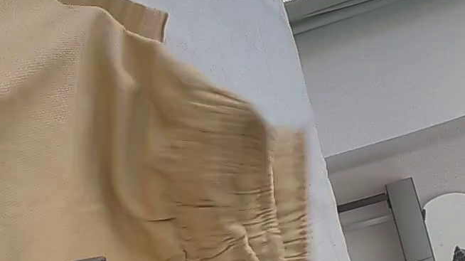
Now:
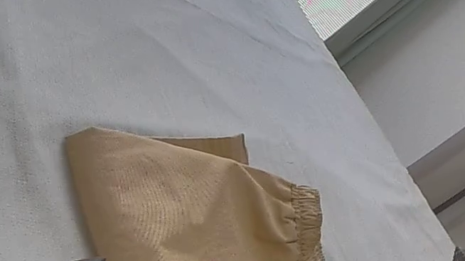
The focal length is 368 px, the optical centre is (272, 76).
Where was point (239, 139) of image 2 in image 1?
[160, 20]
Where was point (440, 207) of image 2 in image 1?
[339, 210]
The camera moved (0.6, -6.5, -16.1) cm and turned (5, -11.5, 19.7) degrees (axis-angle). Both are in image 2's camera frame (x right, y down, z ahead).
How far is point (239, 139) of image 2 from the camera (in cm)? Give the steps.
Match in image 1: (160, 20)
Lens distortion: small
Corrected for the turn = (160, 20) rotated by (-5, 11.5, -19.7) degrees = (230, 80)
Disparity in y = 80 - 139 = -59 px
Pixels from centre = 80 - 76 = 4 px
Depth = (focal length * move down - pixels from centre * move ahead) / disparity = (368 * (-6.5) - 4 * (-16.1)) / (-59) = (-2392 - (-64.4)) / (-59) = -2327.6 / (-59) = 39.5 cm
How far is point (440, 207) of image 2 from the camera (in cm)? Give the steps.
Match in image 1: (339, 210)
Lens distortion: too large to triangulate
Depth ~ 235.6 cm
